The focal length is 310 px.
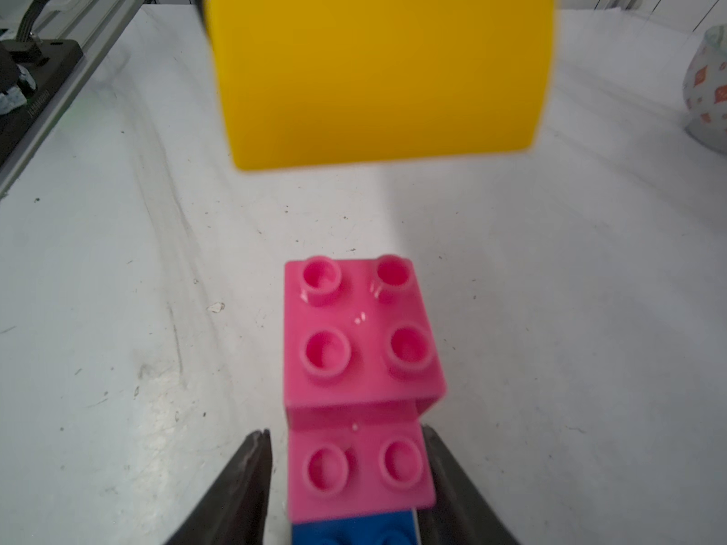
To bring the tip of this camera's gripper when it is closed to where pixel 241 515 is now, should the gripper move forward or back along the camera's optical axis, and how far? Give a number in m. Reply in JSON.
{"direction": "back", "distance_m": 0.025}

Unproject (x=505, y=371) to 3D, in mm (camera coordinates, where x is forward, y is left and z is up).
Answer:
(146, -64, -42)

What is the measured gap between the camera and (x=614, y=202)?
0.735 feet

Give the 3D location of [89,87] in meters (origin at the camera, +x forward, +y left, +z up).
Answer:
(0.241, 0.235, 0.148)

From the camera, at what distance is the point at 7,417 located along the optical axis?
0.110 metres

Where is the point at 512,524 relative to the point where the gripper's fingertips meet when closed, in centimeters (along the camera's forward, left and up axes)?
(2.0, -6.1, -3.4)

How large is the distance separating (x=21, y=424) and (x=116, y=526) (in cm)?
5.8

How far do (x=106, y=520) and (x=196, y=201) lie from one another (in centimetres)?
14.9

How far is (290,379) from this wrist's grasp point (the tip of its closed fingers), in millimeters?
48

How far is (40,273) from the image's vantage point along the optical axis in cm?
14.5

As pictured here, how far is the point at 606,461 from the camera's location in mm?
131

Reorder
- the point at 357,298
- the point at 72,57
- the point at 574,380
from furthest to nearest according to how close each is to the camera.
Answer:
the point at 72,57, the point at 574,380, the point at 357,298

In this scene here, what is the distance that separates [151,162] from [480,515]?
24.6 cm

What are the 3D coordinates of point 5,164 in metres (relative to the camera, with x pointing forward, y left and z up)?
(0.182, 0.239, 0.067)

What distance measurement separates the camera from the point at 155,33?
31.0 centimetres

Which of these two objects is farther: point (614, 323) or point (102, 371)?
point (614, 323)

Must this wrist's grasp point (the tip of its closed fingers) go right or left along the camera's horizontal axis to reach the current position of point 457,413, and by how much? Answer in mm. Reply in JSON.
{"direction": "right", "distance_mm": 47}

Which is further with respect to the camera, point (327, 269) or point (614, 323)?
point (614, 323)

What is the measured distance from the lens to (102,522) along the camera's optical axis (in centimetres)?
9.7

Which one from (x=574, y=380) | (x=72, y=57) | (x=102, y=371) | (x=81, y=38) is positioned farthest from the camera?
(x=81, y=38)

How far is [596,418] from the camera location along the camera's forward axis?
0.140 m

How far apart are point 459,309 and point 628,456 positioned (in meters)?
0.083

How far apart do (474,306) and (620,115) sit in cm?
26.1

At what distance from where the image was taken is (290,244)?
0.173 metres

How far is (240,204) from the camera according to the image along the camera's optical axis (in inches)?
7.31

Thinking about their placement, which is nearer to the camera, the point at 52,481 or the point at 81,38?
the point at 52,481

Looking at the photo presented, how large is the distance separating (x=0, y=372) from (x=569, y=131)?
15.38 inches
